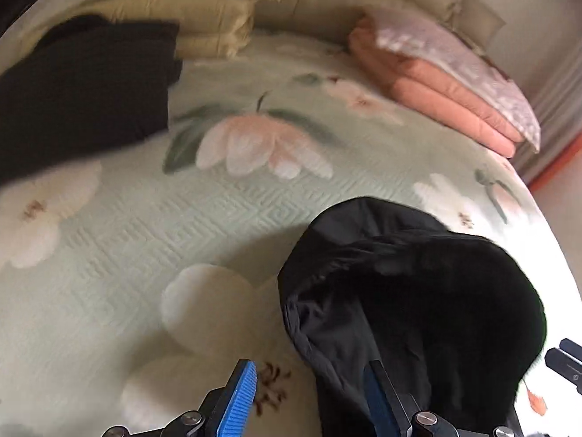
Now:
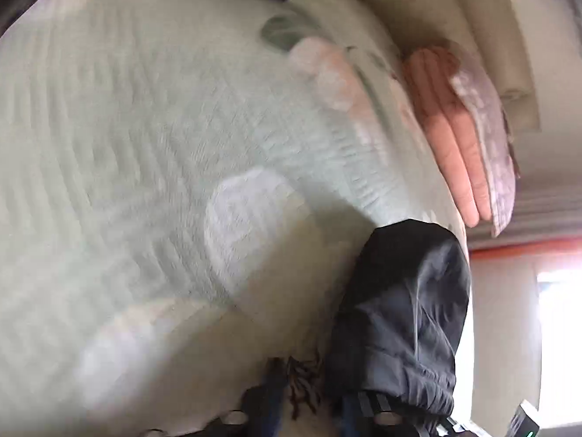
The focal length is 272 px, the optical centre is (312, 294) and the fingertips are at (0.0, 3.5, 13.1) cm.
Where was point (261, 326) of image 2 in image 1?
[210, 358]
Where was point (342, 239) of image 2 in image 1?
[272, 274]
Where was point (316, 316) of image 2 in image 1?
[260, 340]
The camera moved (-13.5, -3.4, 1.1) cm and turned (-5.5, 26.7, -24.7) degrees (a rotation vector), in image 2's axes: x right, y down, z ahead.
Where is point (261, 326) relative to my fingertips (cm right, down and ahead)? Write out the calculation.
Same point in image 1: (210, 358)
Lens distortion: small
With the camera's turn undone = (210, 358) rotated by (5.5, -26.7, 24.7) degrees = (3, 250)
Disparity in x = 3 - 261 = -258 px
Pixels from centre = 3 - 312 = -309 px
Depth = (focal length · move right - pixels from centre · move ahead) / disparity = (272 · (-13.5) - (-309) · 1.1) / (-258) = (-3672 - (-339.9)) / (-258) = -3332.1 / (-258) = 12.9 cm
Right of the camera = (x - centre x) · depth / focal length = (261 - 312) · 12.9 / 272 = -2.4 cm
Down from the camera = (y - centre y) · depth / focal length = (326 - 294) · 12.9 / 272 = 1.5 cm
From the fingertips = (right, down, depth) - fingertips = (-2.4, 1.5, 12.9) - (0.0, 3.5, 13.1) = (-2.4, -2.0, -0.2) cm
If I closed now, would that point be between the fingertips? no
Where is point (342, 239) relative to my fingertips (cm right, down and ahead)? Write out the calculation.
Same point in image 1: (272, 274)
Lens distortion: small
With the camera's turn undone = (272, 274) rotated by (5.5, -26.7, 24.7) degrees = (146, 192)
Disparity in x = 146 - 342 = -196 px
Pixels from centre = 146 - 312 = -166 px
Depth = (focal length · move right - pixels from centre · move ahead) / disparity = (272 · (-13.5) - (-166) · 1.1) / (-196) = (-3672 - (-182.6)) / (-196) = -3489.4 / (-196) = 17.8 cm
Right of the camera = (x - centre x) · depth / focal length = (342 - 312) · 17.8 / 272 = 2.0 cm
Down from the camera = (y - centre y) · depth / focal length = (239 - 294) · 17.8 / 272 = -3.6 cm
From the fingertips = (right, down, depth) - fingertips = (2.0, -3.6, 17.8) - (0.0, 3.5, 13.1) = (2.0, -7.1, 4.7) cm
If I closed now, would that point be between the fingertips? no
